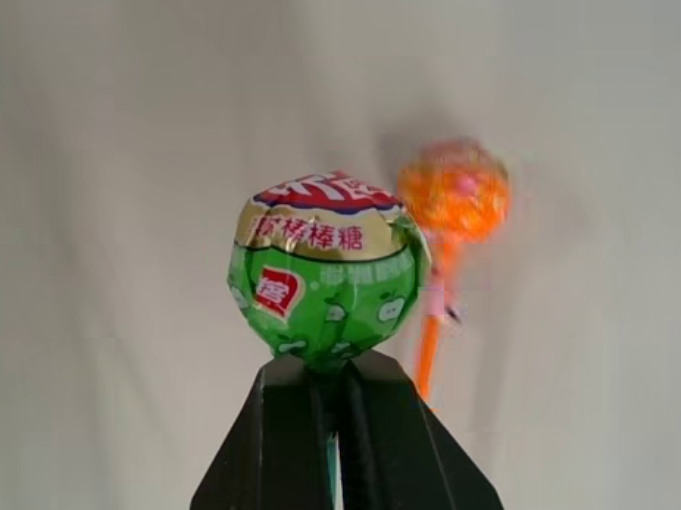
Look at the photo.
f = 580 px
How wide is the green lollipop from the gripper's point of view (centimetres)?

Around 2.9 centimeters.

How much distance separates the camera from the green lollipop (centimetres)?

Around 7.8 centimeters.

